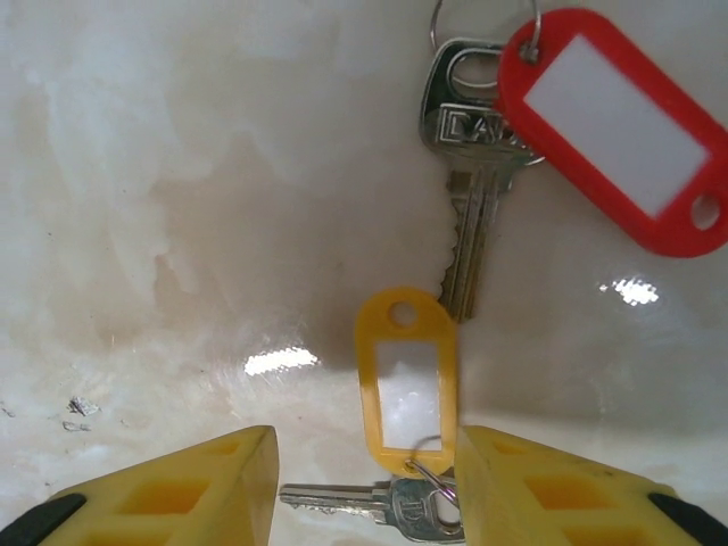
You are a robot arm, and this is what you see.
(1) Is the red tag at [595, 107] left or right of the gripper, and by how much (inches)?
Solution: Right: 1.4 inches
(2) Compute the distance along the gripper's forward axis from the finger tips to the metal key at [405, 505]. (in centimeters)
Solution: 1.0 centimeters
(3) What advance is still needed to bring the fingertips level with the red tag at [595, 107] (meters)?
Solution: 0.007 meters
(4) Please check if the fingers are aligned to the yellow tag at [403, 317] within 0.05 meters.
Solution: Yes
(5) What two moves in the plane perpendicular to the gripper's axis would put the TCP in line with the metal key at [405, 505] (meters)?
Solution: Right: 0.010 meters, down: 0.032 meters
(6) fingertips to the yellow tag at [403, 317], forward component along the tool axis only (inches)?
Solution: 0.6 inches
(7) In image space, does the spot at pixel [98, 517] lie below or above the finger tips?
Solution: Below
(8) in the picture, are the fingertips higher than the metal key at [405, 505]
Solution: Yes
